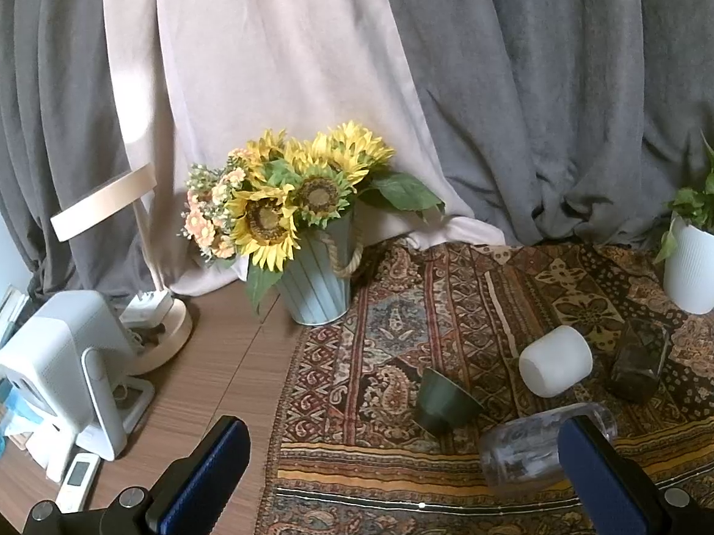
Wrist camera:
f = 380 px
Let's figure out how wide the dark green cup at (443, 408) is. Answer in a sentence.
From the image, the width of the dark green cup at (443, 408) is estimated at 56 mm.
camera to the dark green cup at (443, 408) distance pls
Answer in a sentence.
From where the picture was taken, the dark green cup at (443, 408) is about 350 mm away.
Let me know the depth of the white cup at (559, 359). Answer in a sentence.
By my estimate, the white cup at (559, 359) is 374 mm from the camera.
